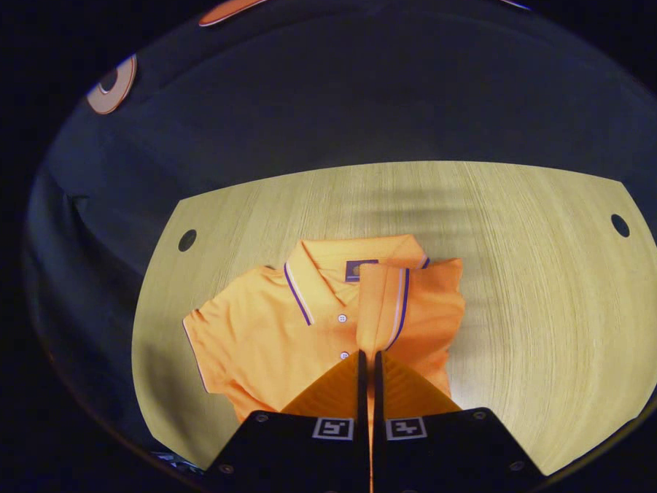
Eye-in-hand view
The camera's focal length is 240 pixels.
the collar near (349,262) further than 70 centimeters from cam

No.

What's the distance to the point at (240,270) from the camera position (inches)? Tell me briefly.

Seen from the camera, the point at (240,270) lies at a depth of 13.5 inches.

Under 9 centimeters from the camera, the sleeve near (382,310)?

No.

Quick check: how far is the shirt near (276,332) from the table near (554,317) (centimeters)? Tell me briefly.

Going straight from the shirt near (276,332) to the table near (554,317) covers 34.4 centimeters.

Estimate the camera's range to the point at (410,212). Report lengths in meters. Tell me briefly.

From the lens, the point at (410,212) is about 0.311 meters away.

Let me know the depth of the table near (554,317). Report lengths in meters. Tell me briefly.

From the lens, the table near (554,317) is about 0.166 meters away.

